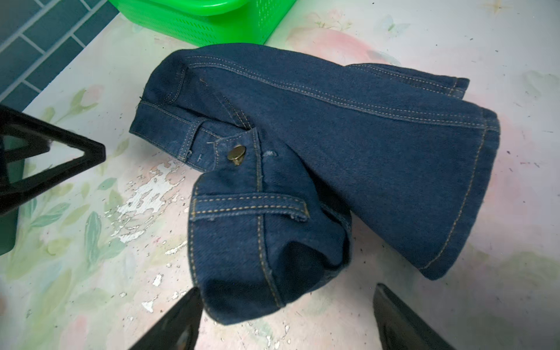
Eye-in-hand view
Q1. Are the gripper fingertips closer than 2 in to the crumpled navy denim skirt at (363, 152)? Answer yes or no.
A1. no

